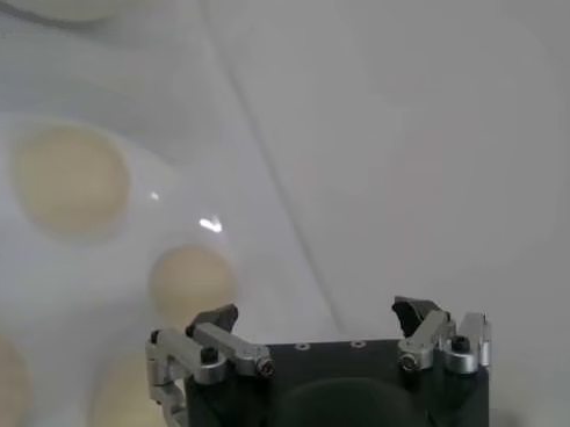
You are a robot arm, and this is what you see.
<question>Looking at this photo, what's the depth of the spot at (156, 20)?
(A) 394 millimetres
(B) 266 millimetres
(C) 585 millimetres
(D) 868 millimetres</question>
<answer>(C) 585 millimetres</answer>
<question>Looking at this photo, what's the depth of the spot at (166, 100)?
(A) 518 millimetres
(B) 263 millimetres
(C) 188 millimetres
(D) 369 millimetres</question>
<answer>(A) 518 millimetres</answer>
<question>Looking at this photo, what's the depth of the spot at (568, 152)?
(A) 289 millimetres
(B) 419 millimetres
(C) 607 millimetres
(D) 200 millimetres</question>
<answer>(B) 419 millimetres</answer>
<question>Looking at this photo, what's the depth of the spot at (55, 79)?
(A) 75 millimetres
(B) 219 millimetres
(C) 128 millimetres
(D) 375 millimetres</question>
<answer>(D) 375 millimetres</answer>
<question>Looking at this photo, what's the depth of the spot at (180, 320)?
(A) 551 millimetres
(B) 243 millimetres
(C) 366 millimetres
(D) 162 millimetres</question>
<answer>(C) 366 millimetres</answer>
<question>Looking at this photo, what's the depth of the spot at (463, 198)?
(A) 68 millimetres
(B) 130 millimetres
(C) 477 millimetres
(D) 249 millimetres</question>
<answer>(C) 477 millimetres</answer>
